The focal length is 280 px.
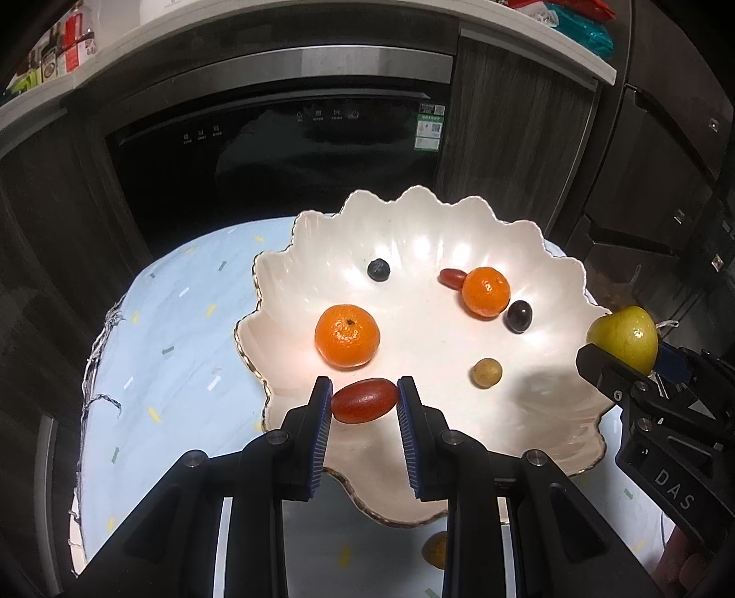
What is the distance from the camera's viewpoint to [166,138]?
12.27 inches

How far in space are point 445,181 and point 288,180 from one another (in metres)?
0.275

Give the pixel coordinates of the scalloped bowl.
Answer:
[542,428]

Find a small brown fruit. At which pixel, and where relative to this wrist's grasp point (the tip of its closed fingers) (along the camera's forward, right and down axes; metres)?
(435, 549), offset (-0.010, 0.043, 0.106)

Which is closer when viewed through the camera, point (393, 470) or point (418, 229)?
point (393, 470)

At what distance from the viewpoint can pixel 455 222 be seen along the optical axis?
269mm

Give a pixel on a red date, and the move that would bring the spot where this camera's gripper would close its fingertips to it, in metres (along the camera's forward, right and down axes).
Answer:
(364, 400), offset (-0.023, 0.001, 0.000)

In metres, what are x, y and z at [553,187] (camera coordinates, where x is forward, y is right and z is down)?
(0.469, 0.410, -0.267)

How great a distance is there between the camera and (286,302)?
0.202 meters

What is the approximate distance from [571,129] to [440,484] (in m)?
0.629

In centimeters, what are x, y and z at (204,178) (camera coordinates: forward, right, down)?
(39.0, -27.1, -22.6)

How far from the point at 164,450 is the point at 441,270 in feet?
0.939

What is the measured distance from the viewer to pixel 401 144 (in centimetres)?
39.9

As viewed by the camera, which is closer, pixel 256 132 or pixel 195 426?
pixel 195 426

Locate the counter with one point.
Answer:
(294, 5)

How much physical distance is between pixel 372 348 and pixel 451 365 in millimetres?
66

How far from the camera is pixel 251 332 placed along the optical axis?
15.8cm

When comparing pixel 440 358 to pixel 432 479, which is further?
pixel 440 358

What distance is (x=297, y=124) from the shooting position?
13.90 inches

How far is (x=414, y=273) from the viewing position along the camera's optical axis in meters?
0.271

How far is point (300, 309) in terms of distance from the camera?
0.213 m
